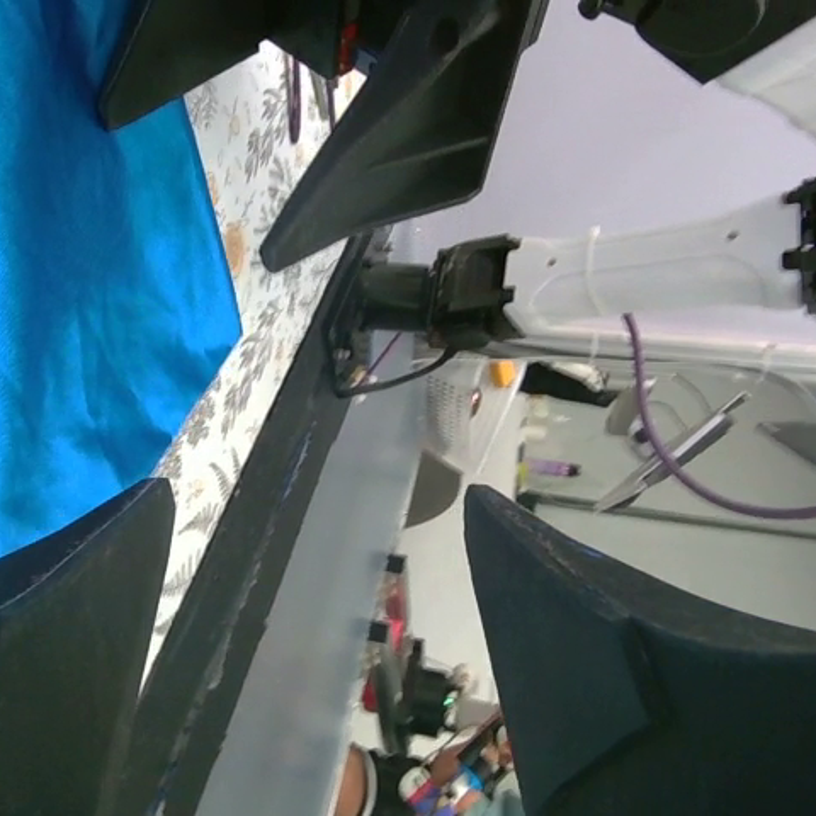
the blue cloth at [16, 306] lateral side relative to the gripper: Left
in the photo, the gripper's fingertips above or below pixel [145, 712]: Above
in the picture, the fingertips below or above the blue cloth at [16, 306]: Below
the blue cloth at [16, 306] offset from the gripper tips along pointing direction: 3 inches
